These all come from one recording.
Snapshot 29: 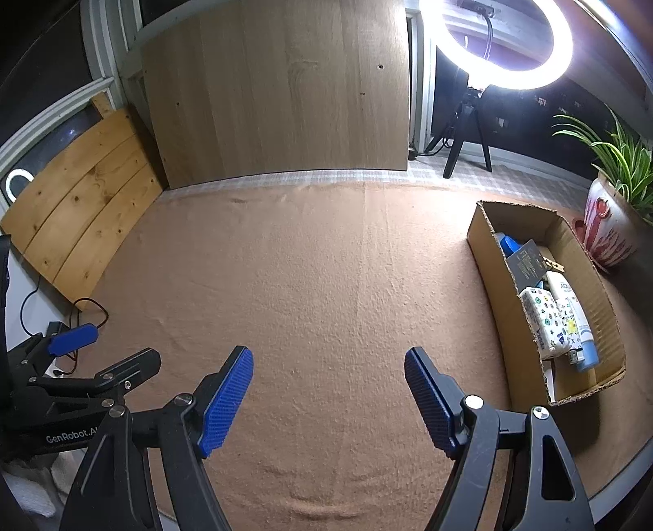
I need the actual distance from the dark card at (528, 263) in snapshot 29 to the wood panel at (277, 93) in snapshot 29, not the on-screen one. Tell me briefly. roughly 0.496 m
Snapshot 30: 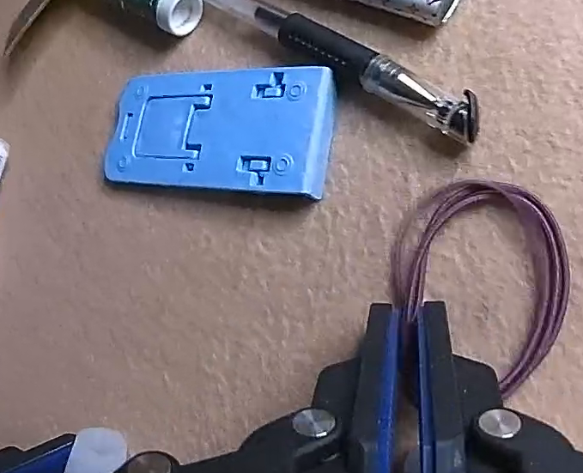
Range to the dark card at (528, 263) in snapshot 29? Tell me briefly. Close to 0.250 m.
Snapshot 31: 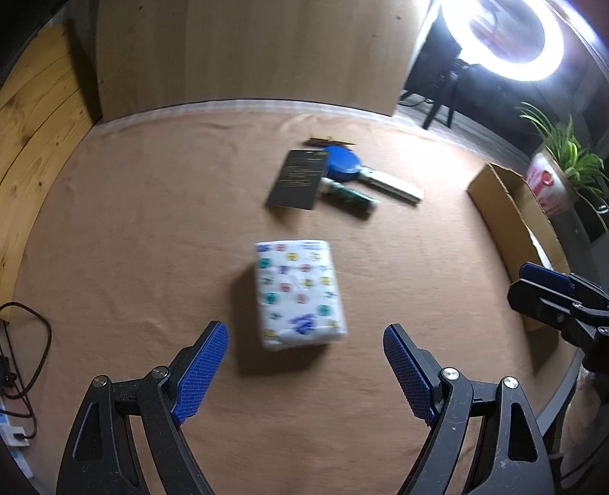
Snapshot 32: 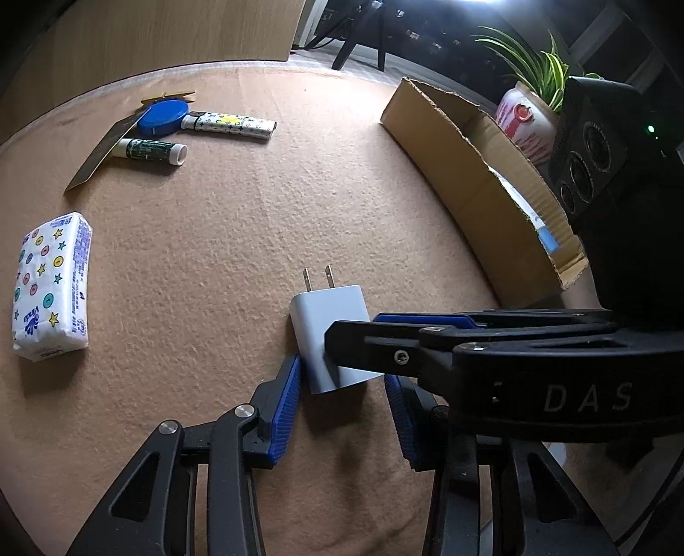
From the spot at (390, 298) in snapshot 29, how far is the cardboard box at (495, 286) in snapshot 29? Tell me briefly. Around 0.127 m.
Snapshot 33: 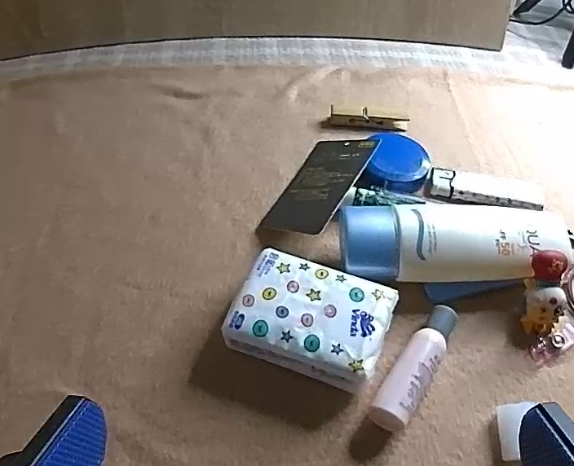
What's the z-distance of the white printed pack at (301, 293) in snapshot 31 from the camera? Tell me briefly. About 0.153 m from the camera.
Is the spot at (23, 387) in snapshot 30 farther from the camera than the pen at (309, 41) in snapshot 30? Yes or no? Yes.
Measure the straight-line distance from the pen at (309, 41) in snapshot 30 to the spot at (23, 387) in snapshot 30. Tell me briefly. Somewhere around 0.161 m.
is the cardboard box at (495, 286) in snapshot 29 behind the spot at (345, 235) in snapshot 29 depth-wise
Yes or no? No.
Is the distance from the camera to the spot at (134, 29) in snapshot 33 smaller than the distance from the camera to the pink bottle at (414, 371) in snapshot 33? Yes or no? No.
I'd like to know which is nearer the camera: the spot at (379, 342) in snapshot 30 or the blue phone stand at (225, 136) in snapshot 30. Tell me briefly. The spot at (379, 342) in snapshot 30, it seems.
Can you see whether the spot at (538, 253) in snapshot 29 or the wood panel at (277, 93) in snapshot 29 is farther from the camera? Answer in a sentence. The wood panel at (277, 93) in snapshot 29 is more distant.
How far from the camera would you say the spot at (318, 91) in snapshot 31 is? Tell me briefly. Maybe 0.328 m.
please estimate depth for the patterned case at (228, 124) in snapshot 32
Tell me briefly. Maybe 0.168 m.
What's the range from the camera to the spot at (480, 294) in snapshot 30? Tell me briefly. Approximately 0.125 m.
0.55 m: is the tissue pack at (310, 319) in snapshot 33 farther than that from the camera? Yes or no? No.
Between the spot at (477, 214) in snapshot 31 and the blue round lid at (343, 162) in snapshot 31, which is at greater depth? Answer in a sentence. The more distant is the spot at (477, 214) in snapshot 31.
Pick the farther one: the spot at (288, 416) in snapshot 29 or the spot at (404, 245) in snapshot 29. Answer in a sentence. The farther one is the spot at (404, 245) in snapshot 29.
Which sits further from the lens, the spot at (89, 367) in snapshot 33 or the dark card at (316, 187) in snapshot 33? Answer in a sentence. The dark card at (316, 187) in snapshot 33 is further.
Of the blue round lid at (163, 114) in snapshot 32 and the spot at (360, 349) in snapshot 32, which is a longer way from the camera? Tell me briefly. The blue round lid at (163, 114) in snapshot 32.
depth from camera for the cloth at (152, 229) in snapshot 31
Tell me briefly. Around 0.183 m.
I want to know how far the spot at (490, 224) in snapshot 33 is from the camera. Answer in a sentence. The spot at (490, 224) in snapshot 33 sits about 0.274 m away.
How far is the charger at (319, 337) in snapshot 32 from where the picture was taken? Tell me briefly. Approximately 0.116 m.
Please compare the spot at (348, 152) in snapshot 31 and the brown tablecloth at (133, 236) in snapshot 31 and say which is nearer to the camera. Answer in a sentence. The closer one is the brown tablecloth at (133, 236) in snapshot 31.
